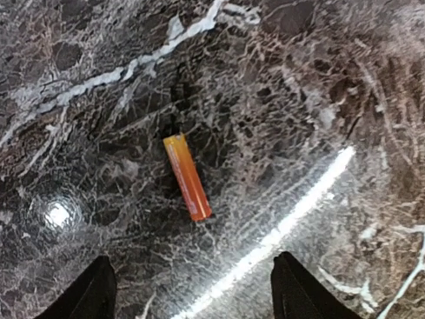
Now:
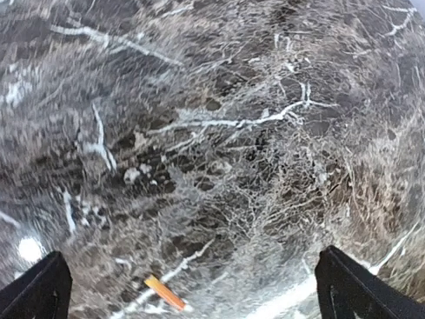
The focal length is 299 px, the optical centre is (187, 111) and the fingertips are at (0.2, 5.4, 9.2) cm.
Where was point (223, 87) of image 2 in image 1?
[79, 11]
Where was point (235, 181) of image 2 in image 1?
[155, 188]
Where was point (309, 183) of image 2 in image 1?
[305, 138]
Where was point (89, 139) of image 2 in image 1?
out of view
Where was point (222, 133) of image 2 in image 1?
[100, 104]
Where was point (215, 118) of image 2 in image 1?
[79, 80]
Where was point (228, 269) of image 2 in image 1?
out of view
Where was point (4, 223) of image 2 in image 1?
out of view
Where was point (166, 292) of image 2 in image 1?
out of view
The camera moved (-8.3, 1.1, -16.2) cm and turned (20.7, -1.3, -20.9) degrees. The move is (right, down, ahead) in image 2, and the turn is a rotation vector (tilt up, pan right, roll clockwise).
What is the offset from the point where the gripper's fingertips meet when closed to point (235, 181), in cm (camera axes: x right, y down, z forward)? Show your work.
In image 1: (155, 188)
Lens distortion: small
With the camera's turn undone = (155, 188) rotated by (-20.7, 1.3, 20.9) degrees = (105, 298)
Disparity in x = 105 - 235 = -130 px
Pixels from centre = 105 - 187 = -82 px
Depth = (focal length * move right - pixels from centre * move ahead) / disparity = (299 * (-8.3) - (-82) * (-16.2)) / (-130) = (-2481.7 - 1328.4) / (-130) = -3810.1 / (-130) = 29.3 cm
Right of the camera: about 4.9 cm
Down from the camera: about 7.0 cm
Offset = (right, down, depth) - fingertips = (4.9, 7.0, 29.3) - (0.2, 5.4, 9.2) = (4.7, 1.6, 20.1) cm
Between the fingers? no
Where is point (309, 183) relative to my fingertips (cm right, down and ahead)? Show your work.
In image 1: (305, 138)
Lens distortion: significant, but it mostly cancels in the depth
With the camera's turn undone = (305, 138) rotated by (-20.7, 1.3, 20.9) degrees = (288, 305)
Disparity in y = 305 - 183 = 122 px
Pixels from centre = 305 - 111 = 194 px
Depth = (focal length * move down - pixels from centre * move ahead) / disparity = (299 * 1.1 - 194 * (-16.2)) / 122 = (328.9 - (-3142.8)) / 122 = 3471.7 / 122 = 28.5 cm
Right of the camera: about 12.6 cm
Down from the camera: about 7.4 cm
Offset = (right, down, depth) - fingertips = (12.6, 7.4, 28.5) - (0.2, 5.4, 9.2) = (12.4, 2.0, 19.3) cm
Between the fingers? no
